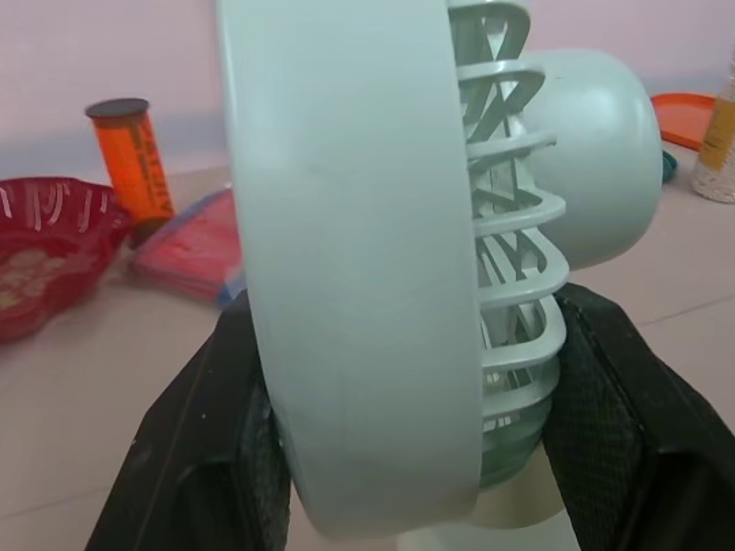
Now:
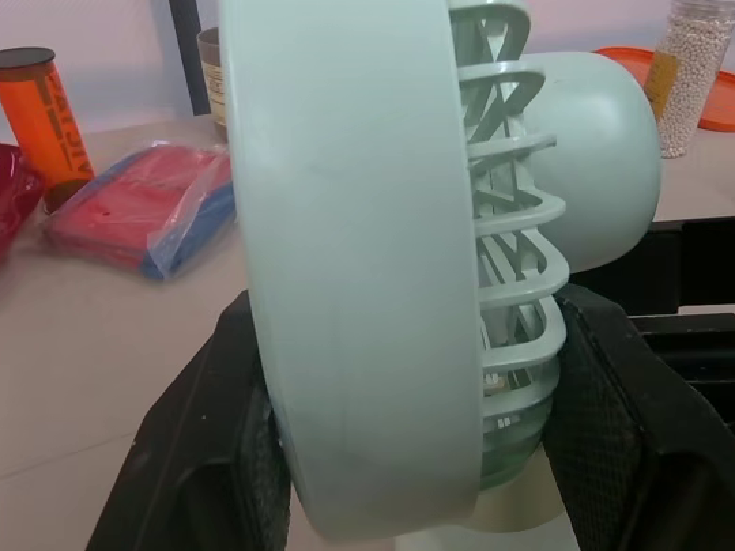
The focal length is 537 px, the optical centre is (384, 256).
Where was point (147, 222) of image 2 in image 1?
[224, 257]
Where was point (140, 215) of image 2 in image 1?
[217, 251]
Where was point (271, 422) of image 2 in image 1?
on the gripper
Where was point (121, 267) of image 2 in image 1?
[198, 299]
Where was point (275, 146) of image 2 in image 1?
moved
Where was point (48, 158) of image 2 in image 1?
[136, 197]
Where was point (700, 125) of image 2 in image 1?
out of view
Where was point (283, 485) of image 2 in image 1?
on the gripper
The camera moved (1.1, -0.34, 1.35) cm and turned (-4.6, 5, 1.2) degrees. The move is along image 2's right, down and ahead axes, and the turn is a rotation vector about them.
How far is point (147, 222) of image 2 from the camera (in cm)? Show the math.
In image 1: (224, 257)
Lens distortion: small
Without the rotation = (224, 257) rotated by (4.6, -5, -1.2) degrees = (171, 217)
Shift in x = 171 - 147 = 24 px
Pixels from centre = 171 - 384 = -213 px
Depth = (focal length · move right - pixels from centre · move ahead) / shift = (537 · 1.1 - (-213) · 1.35) / 24 = (590.7 - (-287.55)) / 24 = 878.25 / 24 = 36.6 cm
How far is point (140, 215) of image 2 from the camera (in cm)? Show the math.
In image 1: (217, 251)
Lens distortion: small
Without the rotation = (217, 251) rotated by (4.6, -5, -1.2) degrees = (163, 211)
Shift in x = 163 - 140 = 23 px
Pixels from centre = 163 - 384 = -221 px
Depth = (focal length · move right - pixels from centre · move ahead) / shift = (537 · 1.1 - (-221) · 1.35) / 23 = (590.7 - (-298.35)) / 23 = 889.05 / 23 = 38.7 cm
